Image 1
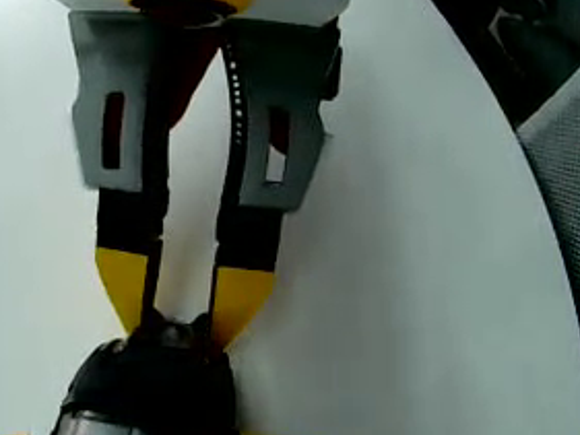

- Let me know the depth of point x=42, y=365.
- I'd estimate 6.1 inches.
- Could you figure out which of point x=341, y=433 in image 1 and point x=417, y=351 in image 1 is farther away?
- point x=417, y=351 in image 1
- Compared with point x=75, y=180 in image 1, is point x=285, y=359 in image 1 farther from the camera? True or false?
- False.
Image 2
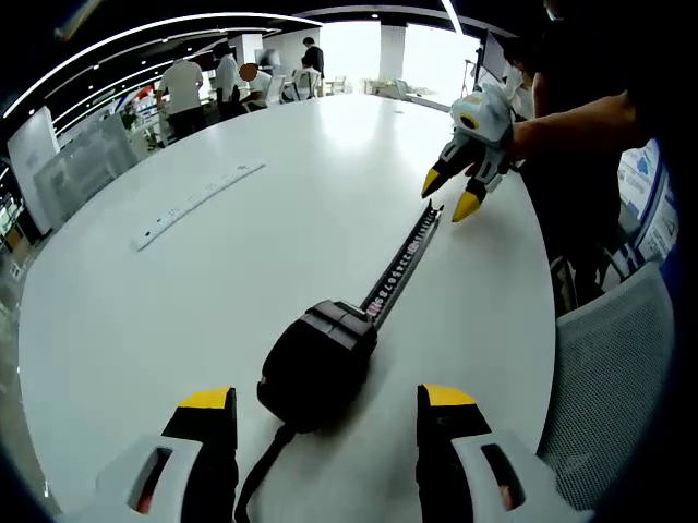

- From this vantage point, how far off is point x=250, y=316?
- The camera is 8.0 inches from point x=250, y=316.
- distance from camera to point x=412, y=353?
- 7.3 inches from the camera.
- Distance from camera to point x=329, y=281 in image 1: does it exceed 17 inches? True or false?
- False.
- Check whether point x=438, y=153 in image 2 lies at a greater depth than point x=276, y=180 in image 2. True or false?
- True.
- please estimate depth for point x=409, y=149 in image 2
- 18.9 inches or so.
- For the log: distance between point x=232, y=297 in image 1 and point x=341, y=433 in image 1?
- Looks like 2.9 inches.
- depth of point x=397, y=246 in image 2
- Looks like 10.4 inches.
